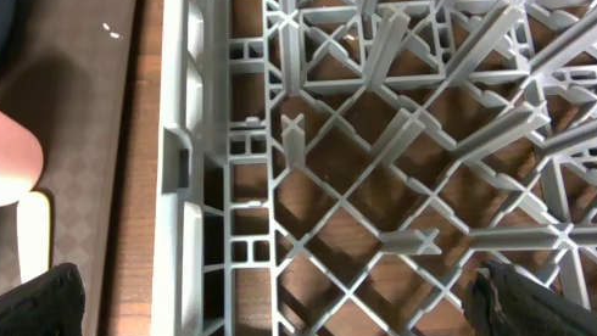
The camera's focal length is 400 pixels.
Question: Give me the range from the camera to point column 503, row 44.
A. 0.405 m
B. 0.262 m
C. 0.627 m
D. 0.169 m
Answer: B.

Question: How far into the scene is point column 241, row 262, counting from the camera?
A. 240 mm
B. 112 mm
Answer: A.

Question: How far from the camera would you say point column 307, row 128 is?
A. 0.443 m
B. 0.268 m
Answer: B.

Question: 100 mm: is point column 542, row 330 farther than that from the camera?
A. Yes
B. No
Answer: B.

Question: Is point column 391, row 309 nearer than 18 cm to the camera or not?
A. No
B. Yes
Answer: A.

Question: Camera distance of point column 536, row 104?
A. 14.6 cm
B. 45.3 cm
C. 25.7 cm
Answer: C.

